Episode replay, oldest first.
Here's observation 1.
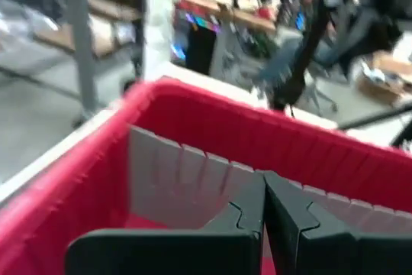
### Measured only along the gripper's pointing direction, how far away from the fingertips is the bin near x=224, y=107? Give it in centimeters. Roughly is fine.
28 cm.

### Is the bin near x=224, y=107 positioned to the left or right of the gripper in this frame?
Left.

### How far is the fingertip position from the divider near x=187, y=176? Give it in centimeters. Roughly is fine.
25 cm.

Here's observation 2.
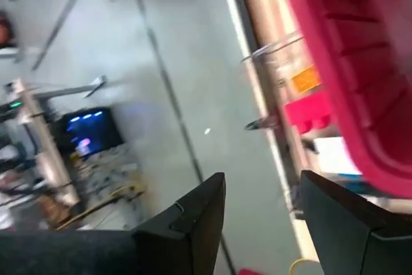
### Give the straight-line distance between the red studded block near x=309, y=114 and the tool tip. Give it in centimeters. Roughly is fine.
32 cm.

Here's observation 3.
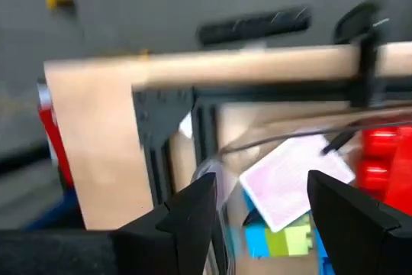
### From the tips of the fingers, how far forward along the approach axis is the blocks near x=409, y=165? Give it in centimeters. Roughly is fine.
8 cm.

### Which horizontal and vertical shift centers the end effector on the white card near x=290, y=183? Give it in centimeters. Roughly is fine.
Right 3 cm and down 6 cm.

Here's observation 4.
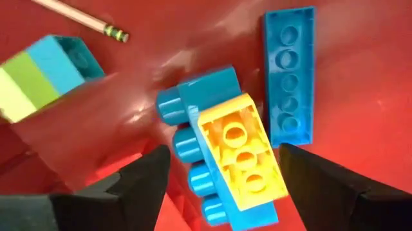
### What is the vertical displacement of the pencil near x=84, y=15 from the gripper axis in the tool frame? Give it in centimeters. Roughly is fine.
Up 7 cm.

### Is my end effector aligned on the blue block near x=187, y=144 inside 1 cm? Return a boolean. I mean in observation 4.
False

